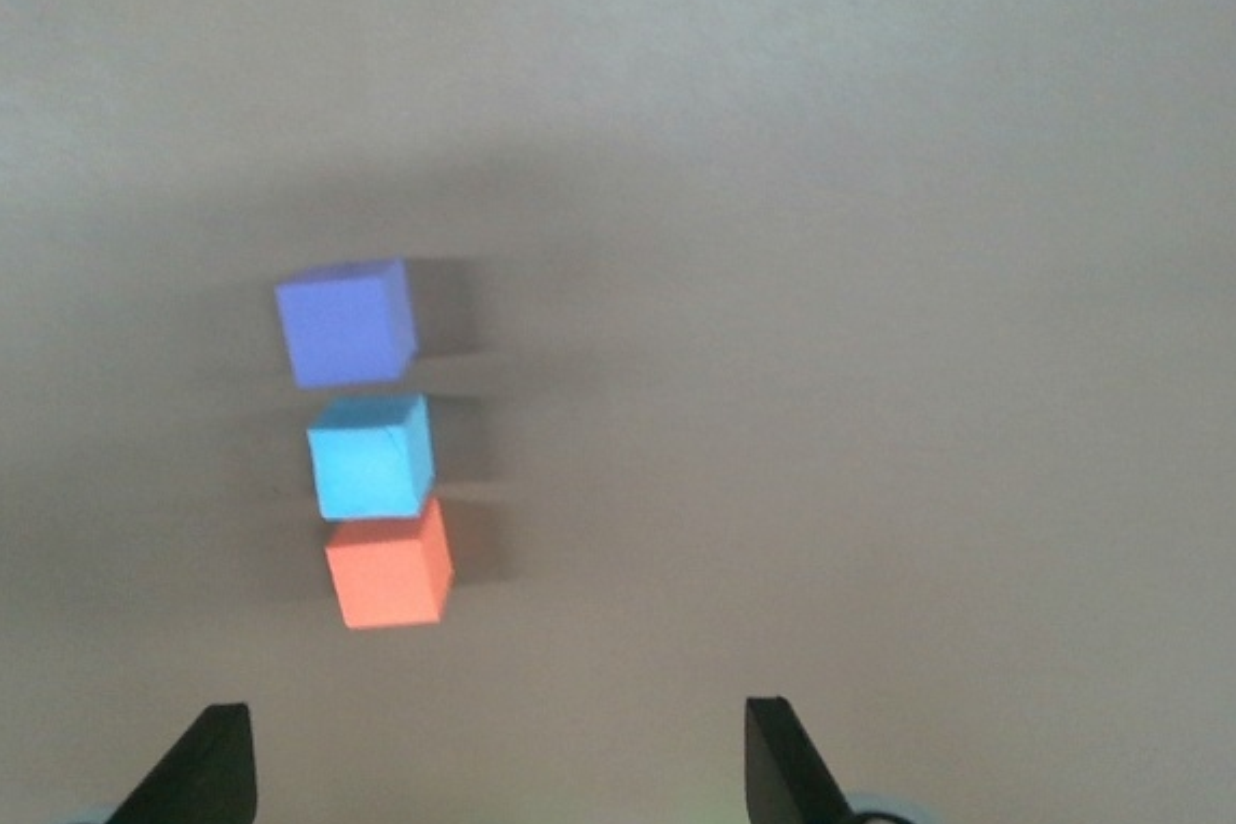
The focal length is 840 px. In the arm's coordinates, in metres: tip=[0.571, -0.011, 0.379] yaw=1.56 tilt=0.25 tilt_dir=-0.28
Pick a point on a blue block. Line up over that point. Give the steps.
Blue block: pixel (346, 313)
Going straight down, the gripper lands at: (572, 290)
Offset right in the picture ≈ -0.125 m
Offset up in the picture ≈ 0.000 m
Picture right, in the arm's axes = (cos(yaw), sin(yaw)) = (cos(1.56), sin(1.56)) = (0.011, 1.000)
Picture up, in the arm's axes = (-sin(yaw), cos(yaw)) = (-1.000, 0.011)
Move = offset right × picture right + offset up × picture up = -0.125 × (0.011, 1.000) + 0.000 × (-1.000, 0.011) = (-0.001, -0.125) m
Goal = tip + move = (0.571, -0.011) + (-0.001, -0.125) = (0.570, -0.136) m
Length of the move = √((-0.001)² + (-0.125)²) = 0.125 m
Already lined up (within 0.02 m)? 0.125 ≥ 0.02, so no
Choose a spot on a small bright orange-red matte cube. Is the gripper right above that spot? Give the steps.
Small bright orange-red matte cube: pixel (389, 566)
Going straight down, the gripper lands at: (572, 290)
Offset right in the picture ≈ -0.115 m
Offset up in the picture ≈ -0.167 m
Picture right, in the arm's axes = (cos(yaw), sin(yaw)) = (cos(1.56), sin(1.56)) = (0.011, 1.000)
Picture up, in the arm's axes = (-sin(yaw), cos(yaw)) = (-1.000, 0.011)
Move = offset right × picture right + offset up × picture up = -0.115 × (0.011, 1.000) + (-0.167) × (-1.000, 0.011) = (0.166, -0.117) m
Goal = tip + move = (0.571, -0.011) + (0.166, -0.117) = (0.737, -0.128) m
Length of the move = √(0.166² + (-0.117)²) = 0.203 m
Lined up (within 0.02 m)? 0.203 ≥ 0.02, so no
